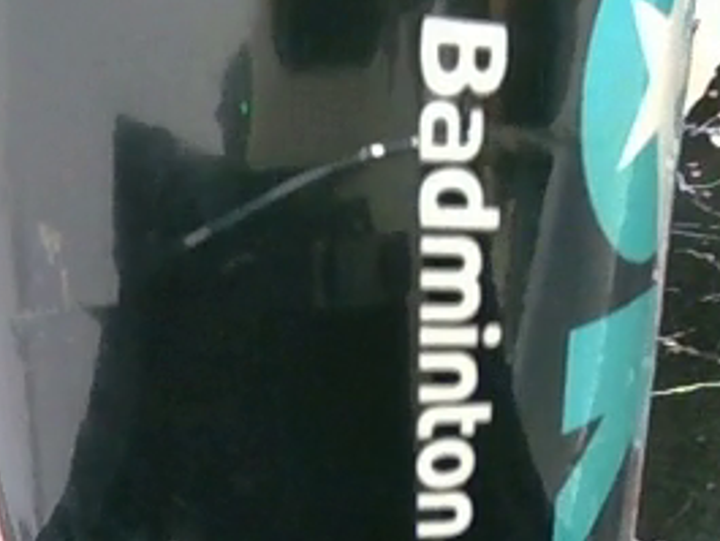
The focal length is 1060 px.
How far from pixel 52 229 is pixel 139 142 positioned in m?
0.010

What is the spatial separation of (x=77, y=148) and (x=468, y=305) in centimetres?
3.1

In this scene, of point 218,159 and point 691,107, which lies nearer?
point 218,159

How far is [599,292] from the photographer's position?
0.087m

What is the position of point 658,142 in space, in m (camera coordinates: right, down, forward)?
(0.024, -0.010, 0.090)

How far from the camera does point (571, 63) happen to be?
8.1cm

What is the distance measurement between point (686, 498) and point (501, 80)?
0.829 feet

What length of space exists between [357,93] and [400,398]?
2.3cm

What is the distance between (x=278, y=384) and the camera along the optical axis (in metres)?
0.080

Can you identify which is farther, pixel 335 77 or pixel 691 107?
pixel 691 107

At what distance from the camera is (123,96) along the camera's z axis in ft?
0.254

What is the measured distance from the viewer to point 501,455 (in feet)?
0.278

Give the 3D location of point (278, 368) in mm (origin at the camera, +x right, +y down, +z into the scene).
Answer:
(-6, 7, 80)

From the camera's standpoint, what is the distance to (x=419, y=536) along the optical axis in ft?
0.274

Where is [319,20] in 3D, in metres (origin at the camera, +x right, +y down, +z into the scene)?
(-0.003, -0.017, 0.076)

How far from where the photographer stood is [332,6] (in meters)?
0.076

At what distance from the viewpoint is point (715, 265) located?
1.109 feet

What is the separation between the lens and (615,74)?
3.31 inches

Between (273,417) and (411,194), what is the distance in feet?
0.065

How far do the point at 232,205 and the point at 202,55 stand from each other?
0.034 ft
